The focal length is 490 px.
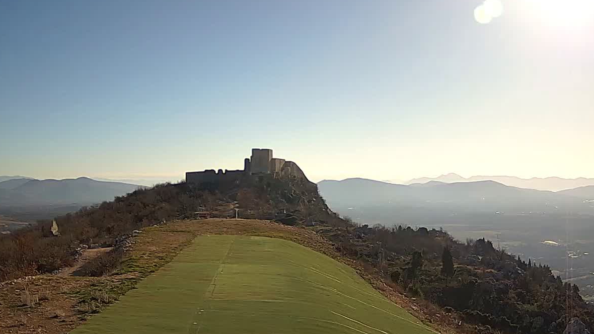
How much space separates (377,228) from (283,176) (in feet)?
42.2

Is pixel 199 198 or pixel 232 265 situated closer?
pixel 232 265

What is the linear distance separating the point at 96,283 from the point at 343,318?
8225mm

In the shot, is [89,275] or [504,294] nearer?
[89,275]

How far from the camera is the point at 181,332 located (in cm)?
1146

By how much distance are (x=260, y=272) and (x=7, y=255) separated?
1306 centimetres

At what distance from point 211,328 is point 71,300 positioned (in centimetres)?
495

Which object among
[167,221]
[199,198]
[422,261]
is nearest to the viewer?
[167,221]

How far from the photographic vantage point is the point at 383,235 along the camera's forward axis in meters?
52.3

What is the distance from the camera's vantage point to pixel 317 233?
34.8 meters

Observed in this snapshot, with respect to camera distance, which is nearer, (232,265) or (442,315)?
(232,265)

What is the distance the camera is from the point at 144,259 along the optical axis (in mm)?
19370

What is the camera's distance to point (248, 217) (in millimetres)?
37814

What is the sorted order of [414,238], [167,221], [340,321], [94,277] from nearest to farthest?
[340,321]
[94,277]
[167,221]
[414,238]

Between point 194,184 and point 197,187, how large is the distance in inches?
73.4

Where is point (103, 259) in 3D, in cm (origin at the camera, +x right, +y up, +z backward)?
(-841, -404, -2039)

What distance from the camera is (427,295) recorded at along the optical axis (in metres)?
30.1

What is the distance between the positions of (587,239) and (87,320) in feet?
263

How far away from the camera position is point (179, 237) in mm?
25674

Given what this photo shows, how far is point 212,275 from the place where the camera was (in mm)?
17187

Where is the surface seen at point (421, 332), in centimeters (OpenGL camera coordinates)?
(410, -556, -1682)

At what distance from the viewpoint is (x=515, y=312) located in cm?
3085

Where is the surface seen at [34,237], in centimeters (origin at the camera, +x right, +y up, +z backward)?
(-1734, -471, -3067)
